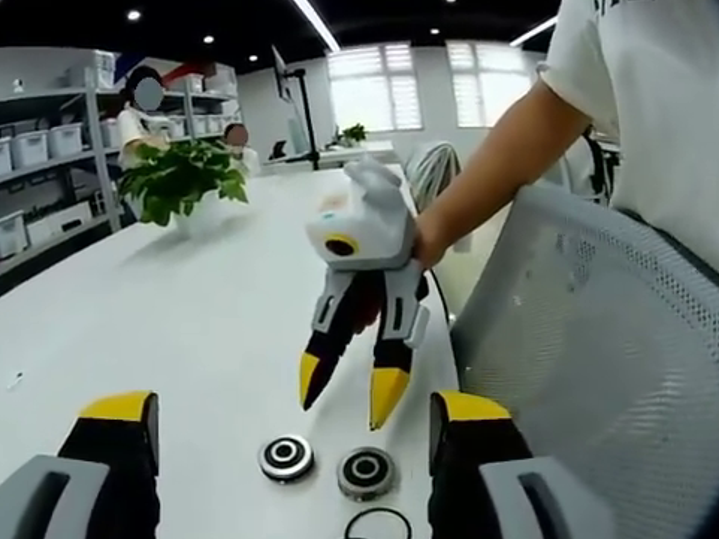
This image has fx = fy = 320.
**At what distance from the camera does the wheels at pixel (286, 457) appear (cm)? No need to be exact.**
20 centimetres

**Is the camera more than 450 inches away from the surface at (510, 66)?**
Nope

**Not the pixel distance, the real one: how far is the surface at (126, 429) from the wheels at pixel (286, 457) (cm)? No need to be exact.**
16 centimetres

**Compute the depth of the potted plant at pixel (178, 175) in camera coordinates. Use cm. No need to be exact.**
70 centimetres

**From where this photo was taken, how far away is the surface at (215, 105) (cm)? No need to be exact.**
382 centimetres

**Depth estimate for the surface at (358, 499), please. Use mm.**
185 millimetres

